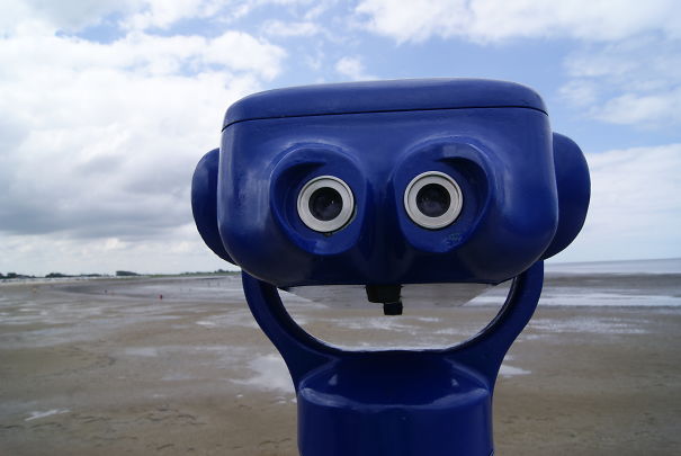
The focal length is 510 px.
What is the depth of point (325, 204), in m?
0.309
